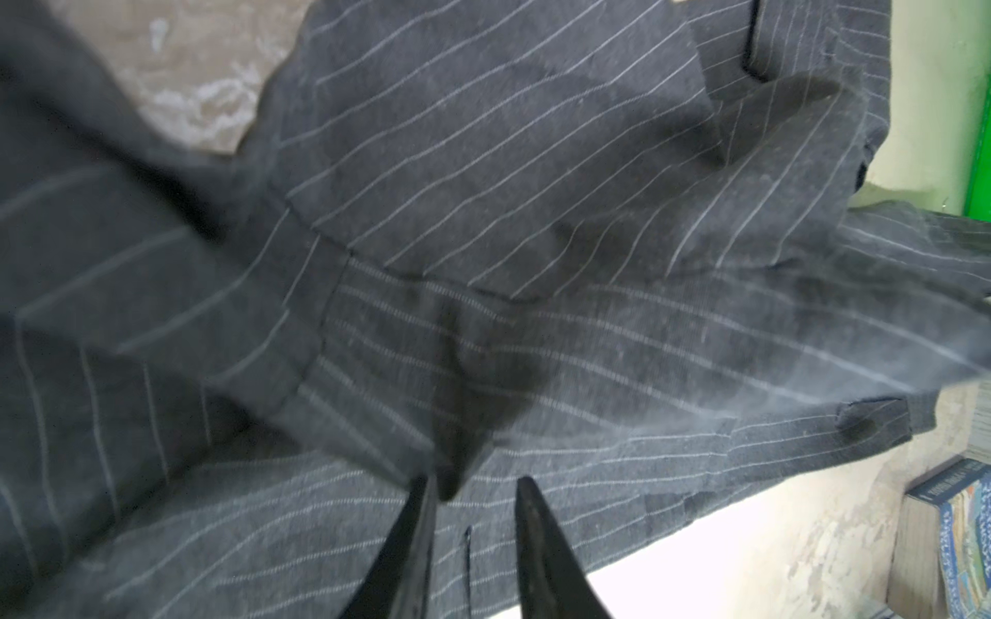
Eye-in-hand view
| alignment offset from the gripper axis to the cloth at (521, 254) | Right by 19 mm, up by 41 mm |
| the cloth at (521, 254) along-axis offset from the gripper tips | 68 mm |
